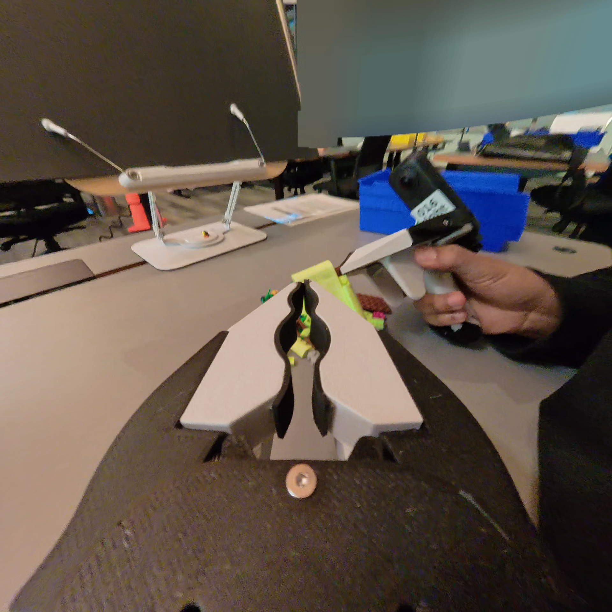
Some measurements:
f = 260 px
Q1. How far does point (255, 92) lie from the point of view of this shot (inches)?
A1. The z-distance from the camera to point (255, 92) is 16.7 in.

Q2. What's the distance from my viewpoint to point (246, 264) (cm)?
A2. The distance between the lens and point (246, 264) is 43.6 cm.

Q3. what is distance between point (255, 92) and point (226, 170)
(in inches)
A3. The 3D distance between point (255, 92) and point (226, 170) comes to 6.1 in.

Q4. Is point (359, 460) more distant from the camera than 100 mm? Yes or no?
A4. no

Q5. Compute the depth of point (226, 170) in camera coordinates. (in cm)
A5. Along the camera's viewing axis, point (226, 170) is 38.9 cm out.

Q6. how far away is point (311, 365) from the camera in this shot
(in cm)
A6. Seen from the camera, point (311, 365) lies at a depth of 24.9 cm.

